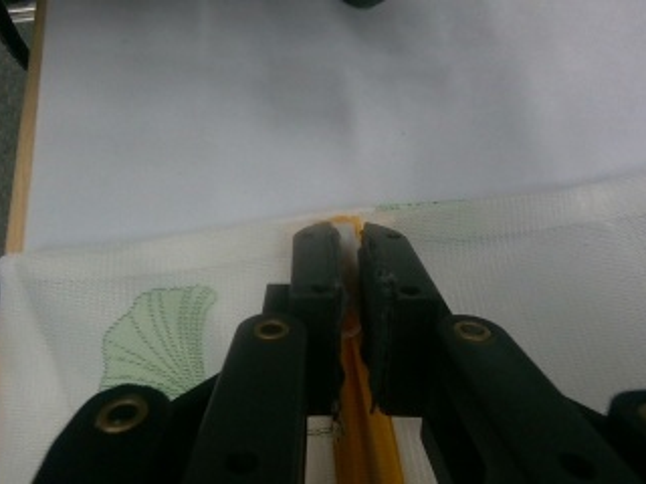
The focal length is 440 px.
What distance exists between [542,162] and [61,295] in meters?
0.143

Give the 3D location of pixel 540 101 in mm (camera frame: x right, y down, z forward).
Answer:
(68, -44, 140)

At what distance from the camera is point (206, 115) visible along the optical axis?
0.138 m

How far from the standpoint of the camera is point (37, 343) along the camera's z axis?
0.370 feet

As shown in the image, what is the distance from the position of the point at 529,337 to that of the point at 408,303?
61 mm

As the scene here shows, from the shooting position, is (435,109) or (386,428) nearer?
(386,428)

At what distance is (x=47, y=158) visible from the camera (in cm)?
13.5

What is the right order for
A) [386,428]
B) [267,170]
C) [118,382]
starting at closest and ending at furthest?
[386,428], [118,382], [267,170]

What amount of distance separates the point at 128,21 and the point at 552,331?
168mm

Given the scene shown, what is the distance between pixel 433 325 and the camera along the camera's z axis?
2.82 inches

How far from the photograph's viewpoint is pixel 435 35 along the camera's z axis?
15.0 cm

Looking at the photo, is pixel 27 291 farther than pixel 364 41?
No

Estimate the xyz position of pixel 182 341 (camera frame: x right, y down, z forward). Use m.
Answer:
(-0.037, 0.026, 0.114)

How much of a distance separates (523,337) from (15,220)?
14.8 cm

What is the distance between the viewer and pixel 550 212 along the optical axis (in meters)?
0.127

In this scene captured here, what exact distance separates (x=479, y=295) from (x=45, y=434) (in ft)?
0.387

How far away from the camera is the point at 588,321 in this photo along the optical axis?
11.6 centimetres

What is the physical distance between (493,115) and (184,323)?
0.111 m

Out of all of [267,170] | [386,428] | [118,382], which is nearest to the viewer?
[386,428]

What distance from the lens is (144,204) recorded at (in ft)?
0.420

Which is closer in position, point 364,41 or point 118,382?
point 118,382

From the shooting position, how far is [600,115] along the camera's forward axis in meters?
0.138

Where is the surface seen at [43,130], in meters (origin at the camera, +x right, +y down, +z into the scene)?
(-0.091, -0.037, 0.138)
